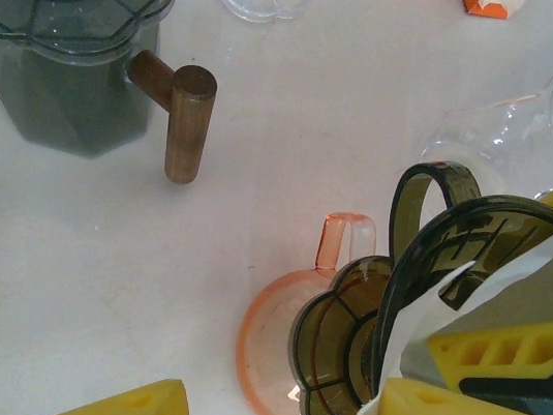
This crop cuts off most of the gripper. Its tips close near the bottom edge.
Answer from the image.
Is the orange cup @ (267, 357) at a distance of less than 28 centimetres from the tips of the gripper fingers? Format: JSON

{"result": true}

